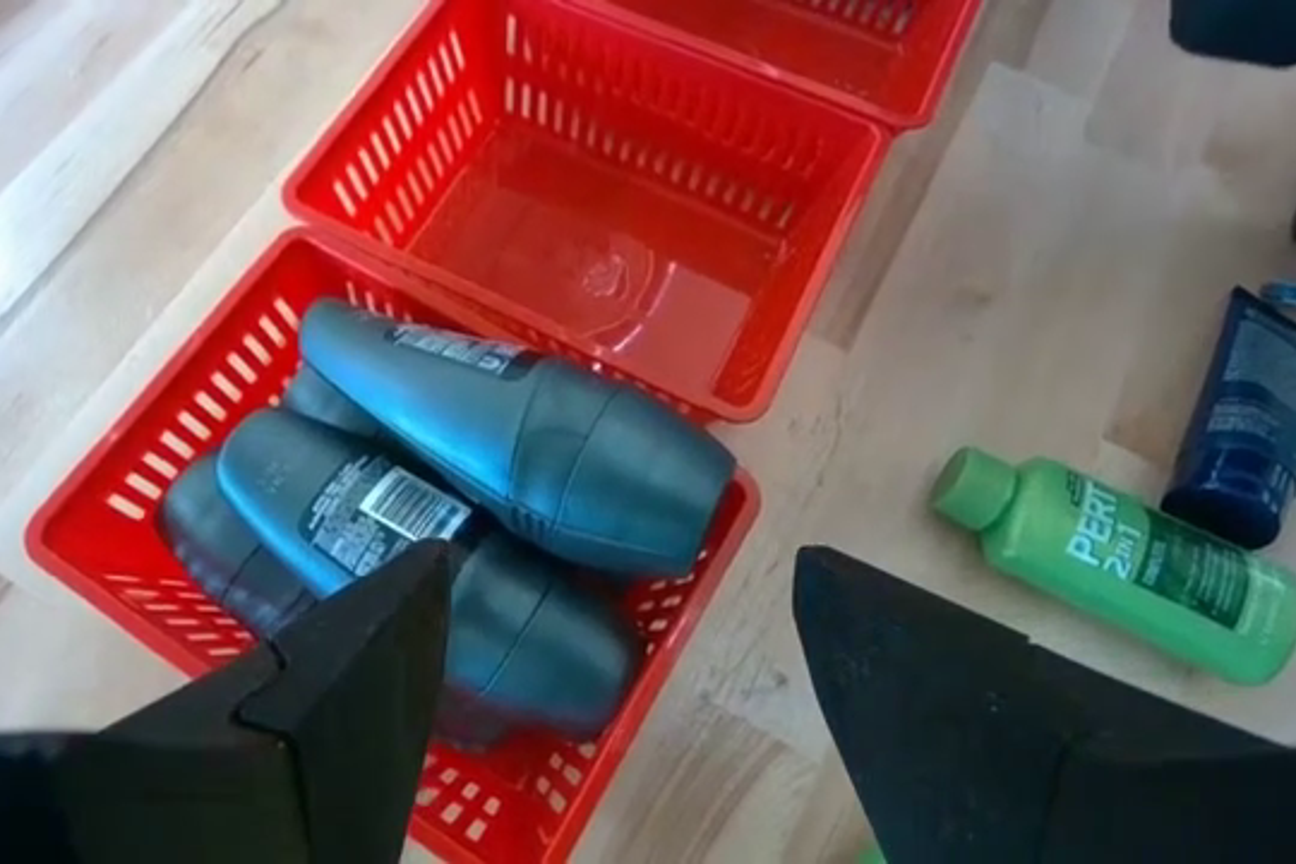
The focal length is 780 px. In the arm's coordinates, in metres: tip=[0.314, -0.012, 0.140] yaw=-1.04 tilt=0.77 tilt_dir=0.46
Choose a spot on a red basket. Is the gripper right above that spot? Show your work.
Red basket: at (140, 481)
Spot straight below the gripper: (572, 664)
Error right in the image ≈ -0.122 m
Error up in the image ≈ 0.052 m
Image right, in the arm's axes = (cos(yaw), sin(yaw)) = (cos(-1.04), sin(-1.04)) = (0.506, -0.862)
Image up, in the arm's axes = (-sin(yaw), cos(yaw)) = (0.862, 0.506)
Move = error right × image right + error up × image up = -0.122 × (0.506, -0.862) + 0.052 × (0.862, 0.506) = (-0.017, 0.131) m
Target = tip + move = (0.314, -0.012) + (-0.017, 0.131) = (0.297, 0.119) m
Length of the move = √((-0.017)² + 0.131²) = 0.132 m
Lined up (within 0.02 m)? 0.132 ≥ 0.02, so no
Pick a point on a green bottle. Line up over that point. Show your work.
Green bottle: at (1136, 553)
Spot straight below the gripper: (572, 664)
Error right in the image ≈ 0.178 m
Error up in the image ≈ 0.038 m
Image right, in the arm's axes = (cos(yaw), sin(yaw)) = (cos(-1.04), sin(-1.04)) = (0.506, -0.862)
Image up, in the arm's axes = (-sin(yaw), cos(yaw)) = (0.862, 0.506)
Move = error right × image right + error up × image up = 0.178 × (0.506, -0.862) + 0.038 × (0.862, 0.506) = (0.123, -0.134) m
Target = tip + move = (0.314, -0.012) + (0.123, -0.134) = (0.437, -0.146) m
Length of the move = √(0.123² + (-0.134)²) = 0.182 m
Already lined up (within 0.02 m)? 0.182 ≥ 0.02, so no
